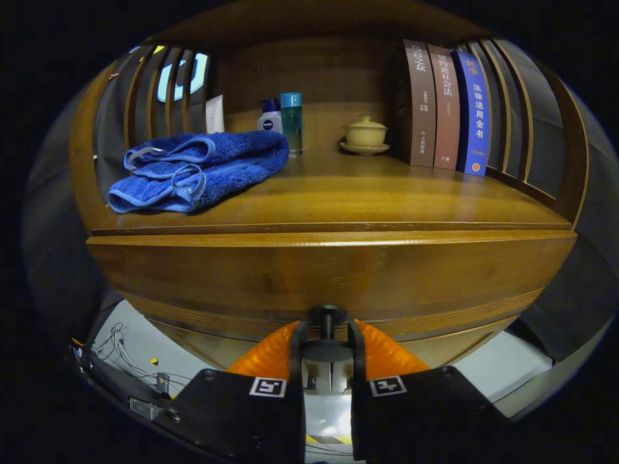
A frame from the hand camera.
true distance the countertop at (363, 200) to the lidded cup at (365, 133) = 0.229 m.
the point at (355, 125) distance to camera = 0.303 m.
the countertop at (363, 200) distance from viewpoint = 0.139 m.
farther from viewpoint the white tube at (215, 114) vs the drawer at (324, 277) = The white tube.
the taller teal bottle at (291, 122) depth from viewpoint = 0.316 m.
